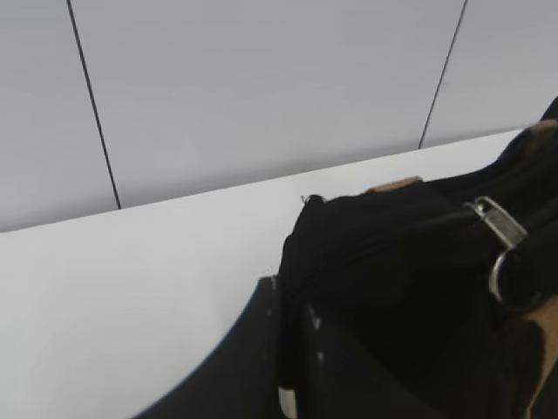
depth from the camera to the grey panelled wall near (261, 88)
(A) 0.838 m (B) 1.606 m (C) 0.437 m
C
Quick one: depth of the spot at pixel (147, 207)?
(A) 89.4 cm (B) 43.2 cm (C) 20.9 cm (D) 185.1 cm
B
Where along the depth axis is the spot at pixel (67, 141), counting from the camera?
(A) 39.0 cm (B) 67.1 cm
A
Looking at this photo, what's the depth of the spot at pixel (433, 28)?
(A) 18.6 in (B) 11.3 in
A
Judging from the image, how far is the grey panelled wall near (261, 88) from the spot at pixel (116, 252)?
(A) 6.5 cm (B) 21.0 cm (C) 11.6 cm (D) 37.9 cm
B
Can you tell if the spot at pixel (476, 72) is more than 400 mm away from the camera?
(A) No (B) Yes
B
